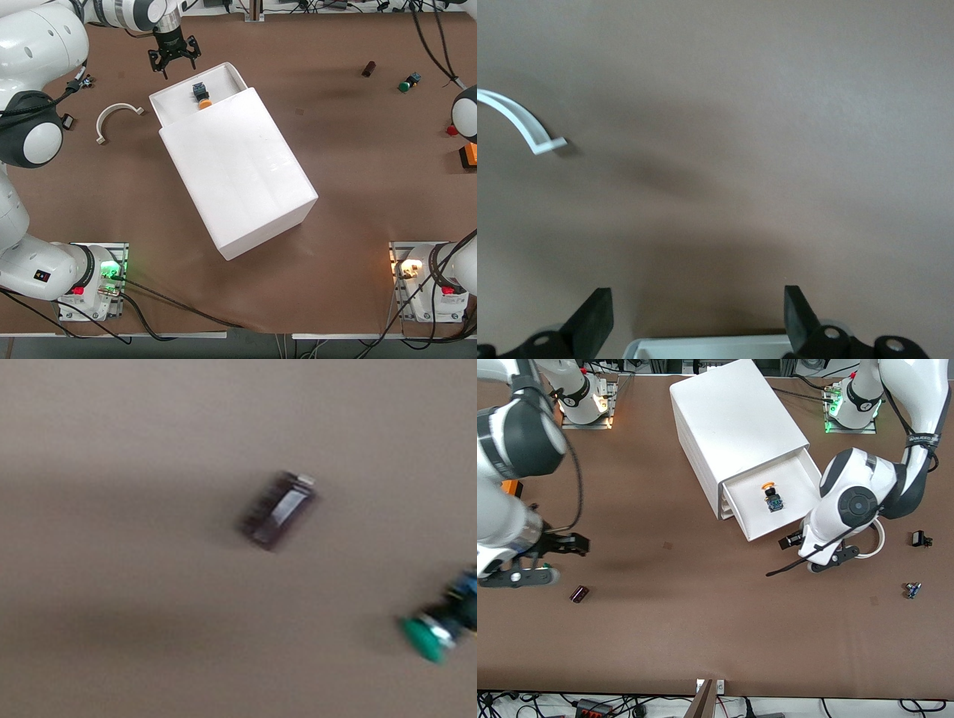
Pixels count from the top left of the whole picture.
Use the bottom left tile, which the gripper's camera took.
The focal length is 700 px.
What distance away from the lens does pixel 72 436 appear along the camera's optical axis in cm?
47.5

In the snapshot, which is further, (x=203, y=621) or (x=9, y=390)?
(x=203, y=621)

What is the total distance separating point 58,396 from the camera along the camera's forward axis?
46.9cm

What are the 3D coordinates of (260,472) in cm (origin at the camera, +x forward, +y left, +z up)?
(49.7, -1.4, 4.6)

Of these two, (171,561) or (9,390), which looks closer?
(9,390)

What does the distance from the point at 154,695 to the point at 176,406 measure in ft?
0.694

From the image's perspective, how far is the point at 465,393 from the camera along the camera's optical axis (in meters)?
0.508

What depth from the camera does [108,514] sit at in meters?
0.487

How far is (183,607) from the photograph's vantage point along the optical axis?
1.657 feet

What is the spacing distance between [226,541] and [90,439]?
120mm

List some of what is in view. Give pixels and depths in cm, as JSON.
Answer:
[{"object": "small dark component", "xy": [280, 510], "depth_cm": 48.0}, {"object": "green-capped button", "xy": [456, 616], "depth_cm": 51.0}]

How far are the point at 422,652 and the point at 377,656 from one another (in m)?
0.033

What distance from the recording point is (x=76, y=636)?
498 millimetres

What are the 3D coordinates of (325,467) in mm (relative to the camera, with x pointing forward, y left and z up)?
(503, -60, 50)

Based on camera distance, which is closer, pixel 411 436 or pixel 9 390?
pixel 9 390

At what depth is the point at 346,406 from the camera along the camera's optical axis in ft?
1.633

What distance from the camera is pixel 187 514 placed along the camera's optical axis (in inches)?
19.47

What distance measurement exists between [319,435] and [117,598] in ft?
0.605
